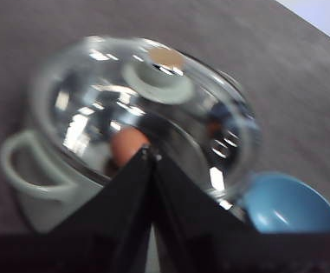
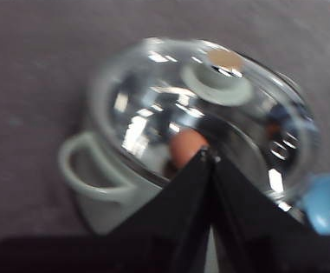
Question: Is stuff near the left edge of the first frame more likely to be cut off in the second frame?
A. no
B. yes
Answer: A.

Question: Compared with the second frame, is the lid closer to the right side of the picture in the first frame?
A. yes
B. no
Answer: B.

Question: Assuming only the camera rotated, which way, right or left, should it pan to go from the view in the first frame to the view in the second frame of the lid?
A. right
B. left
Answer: B.

